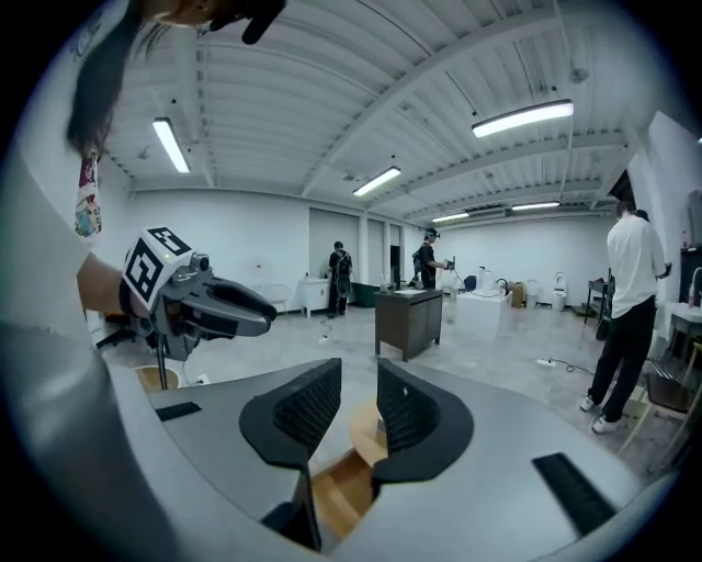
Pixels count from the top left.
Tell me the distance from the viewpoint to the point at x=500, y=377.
1.176 m
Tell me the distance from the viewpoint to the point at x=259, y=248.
3.157 m
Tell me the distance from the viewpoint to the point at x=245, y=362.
1.542 m
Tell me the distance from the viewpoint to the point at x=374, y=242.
5.053 m
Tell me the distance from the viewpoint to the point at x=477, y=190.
3.187 m
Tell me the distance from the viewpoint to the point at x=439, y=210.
4.404 m
